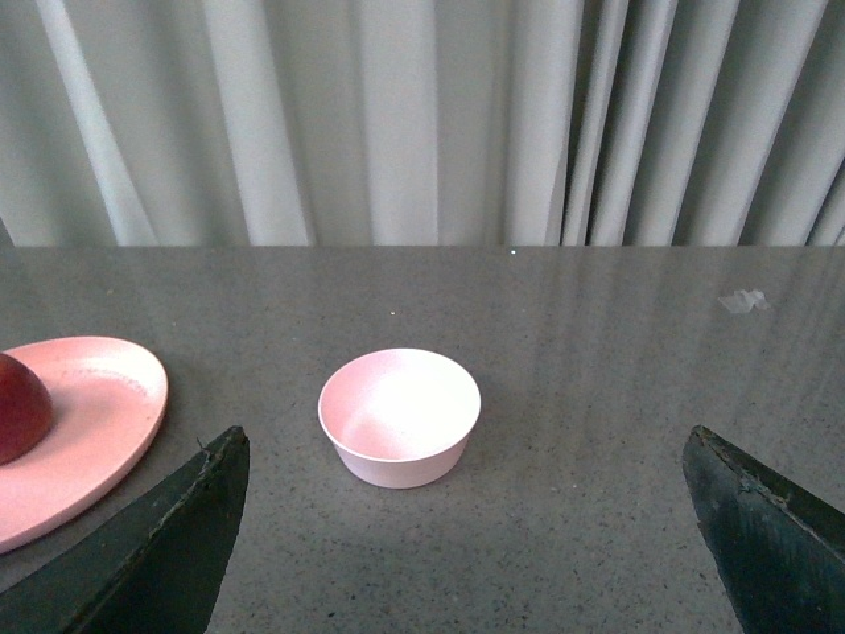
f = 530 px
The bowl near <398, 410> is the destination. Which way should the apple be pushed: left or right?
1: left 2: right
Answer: 2
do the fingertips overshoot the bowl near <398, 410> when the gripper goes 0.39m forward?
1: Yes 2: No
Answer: 1
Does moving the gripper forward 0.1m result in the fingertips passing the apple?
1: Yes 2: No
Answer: 2
